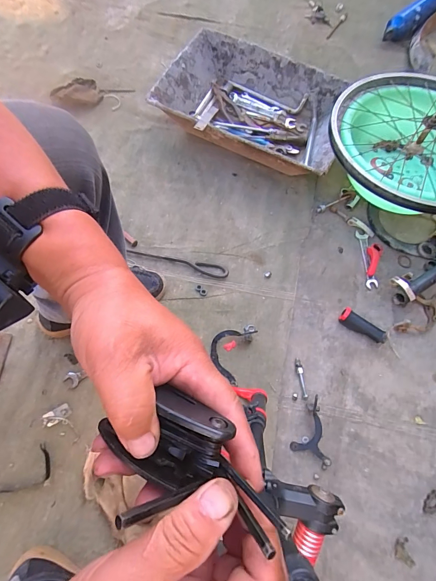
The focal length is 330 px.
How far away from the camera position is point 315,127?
889 millimetres

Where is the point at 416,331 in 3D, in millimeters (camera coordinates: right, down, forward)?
(431, 88, 712)

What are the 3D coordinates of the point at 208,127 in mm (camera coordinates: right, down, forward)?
(-23, -399, 803)

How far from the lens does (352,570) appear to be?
0.574 metres

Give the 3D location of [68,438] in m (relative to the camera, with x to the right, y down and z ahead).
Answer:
(-0.290, 0.287, 0.641)

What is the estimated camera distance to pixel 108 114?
942 mm

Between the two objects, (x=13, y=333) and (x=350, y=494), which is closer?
(x=350, y=494)

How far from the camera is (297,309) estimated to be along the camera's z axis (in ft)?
2.438

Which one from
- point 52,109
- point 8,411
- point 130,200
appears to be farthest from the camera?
point 130,200

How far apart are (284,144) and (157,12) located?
70.7 cm

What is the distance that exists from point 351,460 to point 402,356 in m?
0.243

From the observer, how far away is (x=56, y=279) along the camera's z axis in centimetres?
22.5

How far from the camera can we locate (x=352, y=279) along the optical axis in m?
0.767

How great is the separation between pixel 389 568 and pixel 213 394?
0.646 meters

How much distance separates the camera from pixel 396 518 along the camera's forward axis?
1.974 ft

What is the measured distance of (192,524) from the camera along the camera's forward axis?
0.484ft

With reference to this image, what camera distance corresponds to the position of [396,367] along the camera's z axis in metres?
0.697

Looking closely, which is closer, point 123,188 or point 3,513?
point 3,513

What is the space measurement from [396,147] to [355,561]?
2.971 feet

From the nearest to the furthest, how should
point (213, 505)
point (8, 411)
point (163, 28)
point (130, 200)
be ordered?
point (213, 505)
point (8, 411)
point (130, 200)
point (163, 28)

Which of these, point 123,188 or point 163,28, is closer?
point 123,188

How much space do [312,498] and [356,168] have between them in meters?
0.595

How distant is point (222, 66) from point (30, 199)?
91.5 cm
